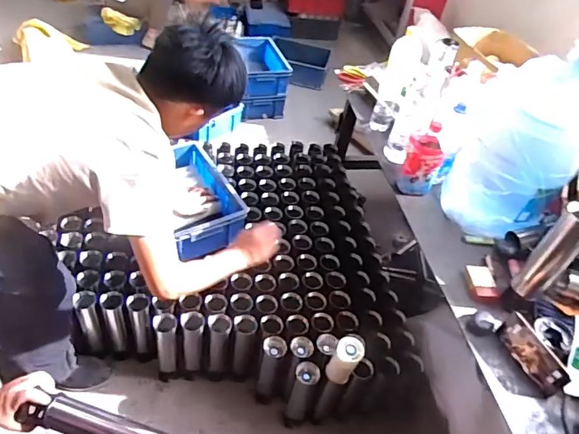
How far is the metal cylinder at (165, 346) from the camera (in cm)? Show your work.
Edges: (165, 313), (165, 381)
Real span ≈ 20.4 cm
Span in pixels = 381 - 313 = 68 px
Focal length ≈ 470 px
Distance from the camera = focal length × real span / span in pixels = 470 × 20.4 / 68 = 141.0 cm
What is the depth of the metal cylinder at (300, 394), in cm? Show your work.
Edges: (311, 361), (293, 426)
Real span ≈ 19.3 cm
Span in pixels = √((311 - 293)² + (426 - 361)²) = 67 px
Distance from the camera = focal length × real span / span in pixels = 470 × 19.3 / 67 = 135.4 cm
